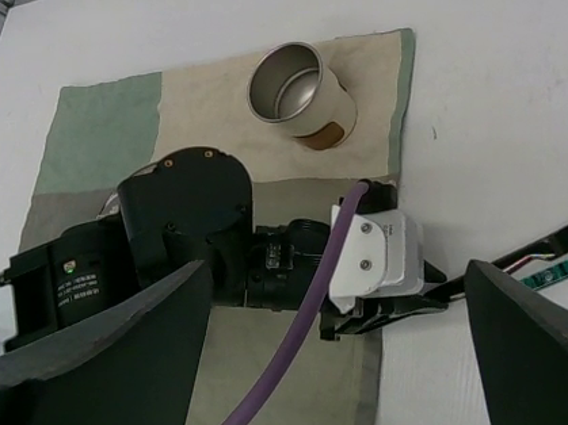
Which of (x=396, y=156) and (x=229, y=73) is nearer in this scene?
(x=396, y=156)

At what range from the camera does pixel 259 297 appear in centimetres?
34.2

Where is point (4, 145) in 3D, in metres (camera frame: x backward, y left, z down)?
(-0.855, 0.425, -0.103)

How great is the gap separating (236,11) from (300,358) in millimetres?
424

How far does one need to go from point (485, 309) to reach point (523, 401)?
0.029 metres

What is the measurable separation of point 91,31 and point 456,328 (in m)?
0.689

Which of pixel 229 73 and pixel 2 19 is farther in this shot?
pixel 2 19

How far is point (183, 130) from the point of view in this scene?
0.631m

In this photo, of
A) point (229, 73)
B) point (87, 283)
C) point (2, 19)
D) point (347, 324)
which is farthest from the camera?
point (2, 19)

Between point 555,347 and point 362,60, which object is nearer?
point 555,347

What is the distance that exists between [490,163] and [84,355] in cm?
40.2

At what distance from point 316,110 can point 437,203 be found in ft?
0.429

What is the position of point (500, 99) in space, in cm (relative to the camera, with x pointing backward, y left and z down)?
(-43.6, -18.6, -9.7)

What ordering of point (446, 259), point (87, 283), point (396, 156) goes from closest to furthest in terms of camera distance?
point (87, 283)
point (446, 259)
point (396, 156)

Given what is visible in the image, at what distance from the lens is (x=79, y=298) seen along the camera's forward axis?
0.313 m

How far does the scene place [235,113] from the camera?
590 mm

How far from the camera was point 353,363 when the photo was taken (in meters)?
0.435

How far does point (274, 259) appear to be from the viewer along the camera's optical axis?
1.101ft

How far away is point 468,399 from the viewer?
387mm

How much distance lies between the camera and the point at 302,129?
470 millimetres

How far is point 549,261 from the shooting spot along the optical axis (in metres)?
0.379

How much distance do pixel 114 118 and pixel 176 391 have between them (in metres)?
0.640

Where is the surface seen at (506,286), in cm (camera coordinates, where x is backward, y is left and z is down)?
(-11.4, -5.0, 1.7)
